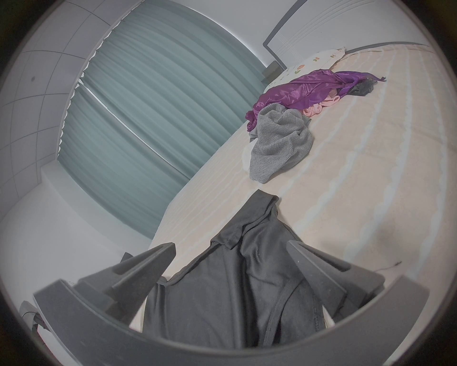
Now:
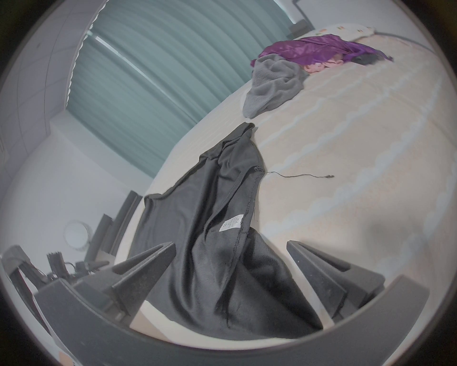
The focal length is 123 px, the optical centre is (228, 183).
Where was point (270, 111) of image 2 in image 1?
[288, 173]
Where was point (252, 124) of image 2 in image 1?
[275, 197]
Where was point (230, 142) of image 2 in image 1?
[251, 224]
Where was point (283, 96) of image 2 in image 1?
[301, 154]
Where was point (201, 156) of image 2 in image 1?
[212, 241]
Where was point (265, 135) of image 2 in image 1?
[299, 212]
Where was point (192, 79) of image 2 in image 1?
[180, 136]
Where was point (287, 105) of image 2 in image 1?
[308, 165]
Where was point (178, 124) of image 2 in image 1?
[170, 181]
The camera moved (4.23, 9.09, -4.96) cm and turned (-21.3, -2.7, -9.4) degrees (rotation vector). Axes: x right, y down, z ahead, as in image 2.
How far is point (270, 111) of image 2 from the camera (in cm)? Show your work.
Match in image 1: (288, 173)
Lens distortion: too large to triangulate
Depth ≈ 26.6 cm
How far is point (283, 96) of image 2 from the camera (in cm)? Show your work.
Match in image 1: (301, 154)
Lens distortion: too large to triangulate
Depth ≈ 23.7 cm
